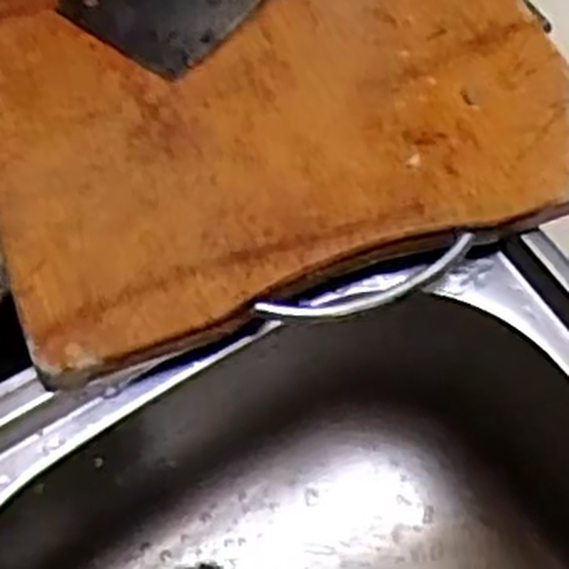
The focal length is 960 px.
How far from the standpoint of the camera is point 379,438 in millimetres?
587

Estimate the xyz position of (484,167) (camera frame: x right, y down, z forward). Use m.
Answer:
(0.095, -0.056, 0.452)

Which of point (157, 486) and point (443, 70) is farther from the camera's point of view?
point (157, 486)

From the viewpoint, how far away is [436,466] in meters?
0.587

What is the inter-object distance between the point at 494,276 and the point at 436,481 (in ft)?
0.552

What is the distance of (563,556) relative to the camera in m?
0.572

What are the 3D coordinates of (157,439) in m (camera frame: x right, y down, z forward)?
(-0.069, 0.084, 0.542)

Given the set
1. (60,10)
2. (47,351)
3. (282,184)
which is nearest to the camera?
(47,351)

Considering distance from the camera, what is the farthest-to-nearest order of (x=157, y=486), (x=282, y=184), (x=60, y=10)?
1. (x=157, y=486)
2. (x=60, y=10)
3. (x=282, y=184)

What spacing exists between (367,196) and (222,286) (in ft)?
0.266

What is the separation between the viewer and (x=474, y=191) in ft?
1.459

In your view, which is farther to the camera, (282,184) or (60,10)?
(60,10)

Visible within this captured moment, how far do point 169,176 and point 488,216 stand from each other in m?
0.149

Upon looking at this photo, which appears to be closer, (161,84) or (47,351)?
(47,351)

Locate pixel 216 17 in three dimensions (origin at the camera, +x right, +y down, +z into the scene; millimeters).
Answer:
(-34, -134, 477)

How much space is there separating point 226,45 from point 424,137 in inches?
4.33

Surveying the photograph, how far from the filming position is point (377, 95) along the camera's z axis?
0.470 metres

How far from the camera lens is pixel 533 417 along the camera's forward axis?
57.6 centimetres

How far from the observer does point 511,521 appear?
1.899ft

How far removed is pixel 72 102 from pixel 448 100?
18.3 cm

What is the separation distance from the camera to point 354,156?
0.454m

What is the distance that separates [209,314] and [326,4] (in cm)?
18.8

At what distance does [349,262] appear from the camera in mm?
436
